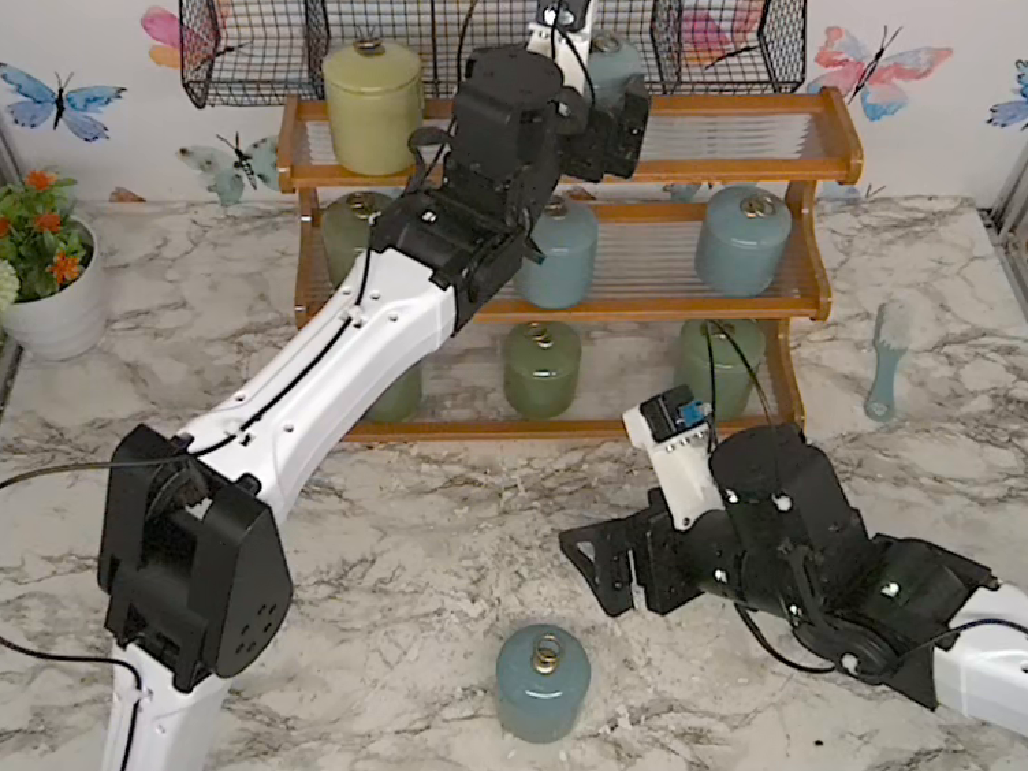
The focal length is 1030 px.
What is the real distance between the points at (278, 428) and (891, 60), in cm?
86.1
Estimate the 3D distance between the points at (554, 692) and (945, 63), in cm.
78.3
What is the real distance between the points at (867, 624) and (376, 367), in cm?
31.0
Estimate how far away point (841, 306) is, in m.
1.155
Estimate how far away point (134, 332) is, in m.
1.130
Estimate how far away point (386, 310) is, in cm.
60.0
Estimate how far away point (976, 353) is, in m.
1.115
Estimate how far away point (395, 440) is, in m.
1.036
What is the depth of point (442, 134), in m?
0.658
